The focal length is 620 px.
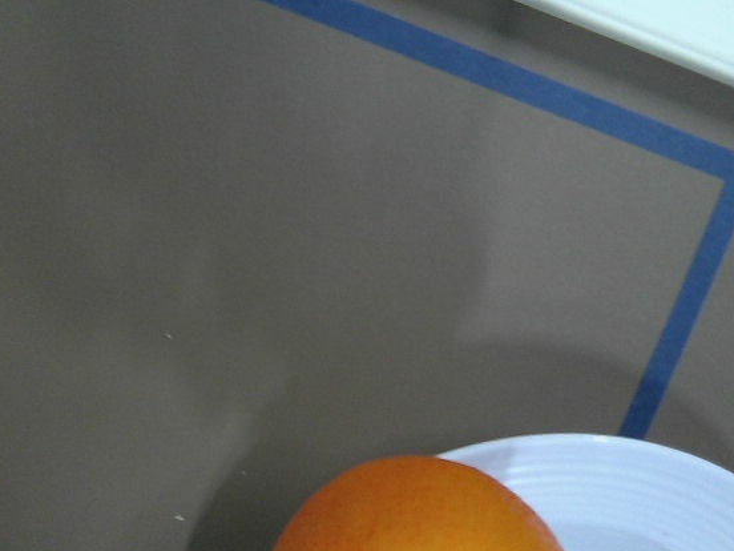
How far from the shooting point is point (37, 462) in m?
0.201

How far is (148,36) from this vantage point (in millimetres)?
191

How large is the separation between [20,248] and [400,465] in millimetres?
138

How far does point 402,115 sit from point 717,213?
111mm

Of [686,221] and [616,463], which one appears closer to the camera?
[616,463]

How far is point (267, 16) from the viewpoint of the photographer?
0.631ft

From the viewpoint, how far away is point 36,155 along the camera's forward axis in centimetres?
19.2

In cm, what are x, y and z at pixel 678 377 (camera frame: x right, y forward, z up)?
(10.7, 21.1, -3.5)

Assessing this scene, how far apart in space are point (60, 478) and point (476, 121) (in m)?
0.178

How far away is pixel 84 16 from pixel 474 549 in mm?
183

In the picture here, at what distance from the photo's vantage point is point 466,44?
196 mm

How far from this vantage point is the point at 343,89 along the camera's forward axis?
0.196m

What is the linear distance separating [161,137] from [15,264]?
0.061m

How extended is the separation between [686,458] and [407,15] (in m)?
0.157

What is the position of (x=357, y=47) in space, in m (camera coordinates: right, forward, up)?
(-0.003, 0.195, 0.072)

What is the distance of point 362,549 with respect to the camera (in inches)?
4.75

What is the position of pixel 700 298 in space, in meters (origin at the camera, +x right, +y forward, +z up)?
(0.113, 0.209, -0.008)

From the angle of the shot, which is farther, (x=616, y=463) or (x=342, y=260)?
(x=342, y=260)

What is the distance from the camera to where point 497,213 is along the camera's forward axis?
0.202 m

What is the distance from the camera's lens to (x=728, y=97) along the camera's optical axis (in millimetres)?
202
